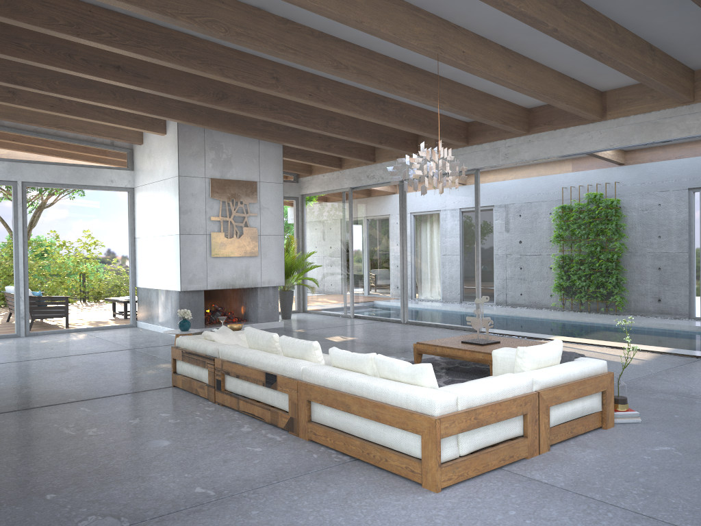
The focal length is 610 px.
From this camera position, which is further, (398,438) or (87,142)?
(87,142)

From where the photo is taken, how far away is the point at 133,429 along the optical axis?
474cm

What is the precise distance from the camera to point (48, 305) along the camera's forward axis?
1078 cm

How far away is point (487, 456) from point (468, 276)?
6.88 meters

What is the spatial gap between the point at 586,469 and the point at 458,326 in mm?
6867

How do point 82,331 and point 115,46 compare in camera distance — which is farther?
point 82,331

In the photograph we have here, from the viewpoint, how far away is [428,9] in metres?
6.12

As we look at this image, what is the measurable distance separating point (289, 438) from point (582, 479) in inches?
79.5

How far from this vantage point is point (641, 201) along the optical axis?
40.0 ft

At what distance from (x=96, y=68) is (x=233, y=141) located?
335cm

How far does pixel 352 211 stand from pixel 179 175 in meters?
4.00

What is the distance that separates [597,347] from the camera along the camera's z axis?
8424mm

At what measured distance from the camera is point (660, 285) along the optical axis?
11922 mm

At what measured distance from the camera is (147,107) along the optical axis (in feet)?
29.9

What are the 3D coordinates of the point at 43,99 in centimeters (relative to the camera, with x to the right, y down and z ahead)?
(-465, -247, 920)

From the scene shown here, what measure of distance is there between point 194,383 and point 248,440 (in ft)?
5.35

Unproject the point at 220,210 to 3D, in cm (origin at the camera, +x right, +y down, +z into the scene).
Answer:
(-224, -91, 1049)

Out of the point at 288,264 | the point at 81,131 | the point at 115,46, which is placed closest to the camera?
the point at 115,46

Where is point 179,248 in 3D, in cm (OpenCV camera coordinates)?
(-285, -23, 1009)

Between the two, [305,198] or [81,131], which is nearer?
[81,131]

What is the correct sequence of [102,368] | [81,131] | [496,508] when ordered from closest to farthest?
[496,508], [102,368], [81,131]

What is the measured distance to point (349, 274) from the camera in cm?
1279

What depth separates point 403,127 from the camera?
363 inches
